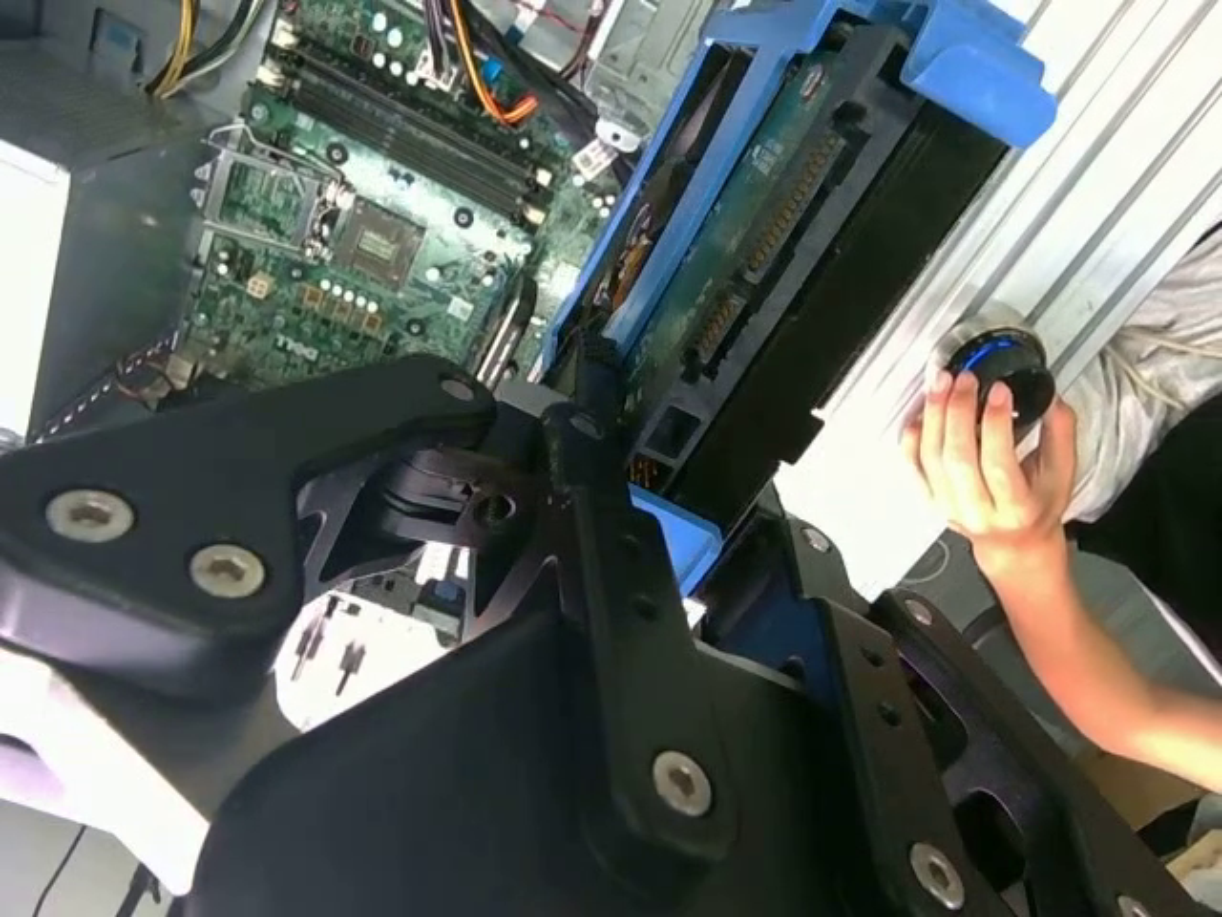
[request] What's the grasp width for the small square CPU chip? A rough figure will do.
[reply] About 4 cm
